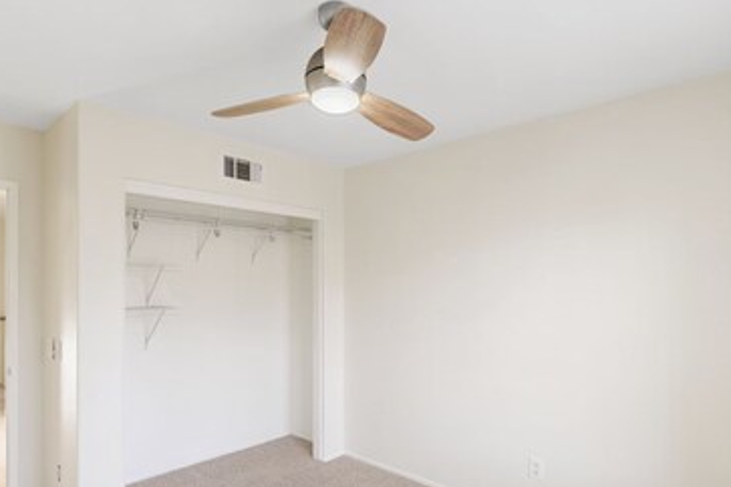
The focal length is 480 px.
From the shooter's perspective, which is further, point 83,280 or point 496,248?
point 496,248

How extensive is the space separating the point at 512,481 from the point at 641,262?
5.04ft

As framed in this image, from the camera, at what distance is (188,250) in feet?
12.7

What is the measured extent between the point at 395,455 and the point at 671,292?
224 cm

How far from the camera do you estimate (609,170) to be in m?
2.64

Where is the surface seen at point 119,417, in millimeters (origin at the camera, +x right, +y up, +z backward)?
(-1390, -994, -2616)

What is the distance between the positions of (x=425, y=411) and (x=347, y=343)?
92 cm

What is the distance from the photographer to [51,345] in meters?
2.82

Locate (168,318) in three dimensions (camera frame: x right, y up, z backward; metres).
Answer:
(-1.55, -0.61, -3.71)

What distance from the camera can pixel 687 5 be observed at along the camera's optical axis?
1783 millimetres

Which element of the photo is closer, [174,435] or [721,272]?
[721,272]

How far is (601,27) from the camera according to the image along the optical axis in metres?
1.93

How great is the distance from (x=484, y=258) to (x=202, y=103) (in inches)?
76.1

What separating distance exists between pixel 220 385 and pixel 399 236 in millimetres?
1970

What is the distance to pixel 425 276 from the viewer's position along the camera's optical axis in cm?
347

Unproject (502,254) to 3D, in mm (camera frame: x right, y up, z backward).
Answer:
(865, -86, -3046)

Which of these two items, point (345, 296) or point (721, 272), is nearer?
point (721, 272)

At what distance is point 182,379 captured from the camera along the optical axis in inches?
147

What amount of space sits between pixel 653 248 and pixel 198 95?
247 centimetres

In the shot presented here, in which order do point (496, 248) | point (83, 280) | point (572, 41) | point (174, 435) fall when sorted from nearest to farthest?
1. point (572, 41)
2. point (83, 280)
3. point (496, 248)
4. point (174, 435)

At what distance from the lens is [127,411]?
3.39 m

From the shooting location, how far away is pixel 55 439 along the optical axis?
109 inches

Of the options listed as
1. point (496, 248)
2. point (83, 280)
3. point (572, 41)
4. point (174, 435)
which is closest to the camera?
point (572, 41)
